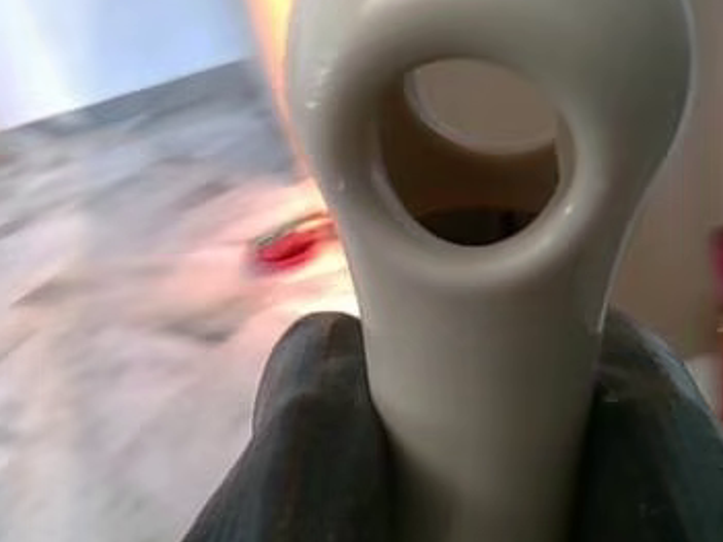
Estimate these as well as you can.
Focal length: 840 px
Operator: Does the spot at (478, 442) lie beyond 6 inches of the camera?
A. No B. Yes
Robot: A. No
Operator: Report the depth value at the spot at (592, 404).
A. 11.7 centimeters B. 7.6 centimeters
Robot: B. 7.6 centimeters
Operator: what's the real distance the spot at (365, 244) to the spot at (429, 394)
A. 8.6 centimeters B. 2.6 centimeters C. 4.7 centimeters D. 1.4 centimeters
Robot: D. 1.4 centimeters
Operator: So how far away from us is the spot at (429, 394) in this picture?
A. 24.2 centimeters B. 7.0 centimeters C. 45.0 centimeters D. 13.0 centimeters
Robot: B. 7.0 centimeters
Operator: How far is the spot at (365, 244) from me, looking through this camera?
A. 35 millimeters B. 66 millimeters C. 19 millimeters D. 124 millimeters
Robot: B. 66 millimeters
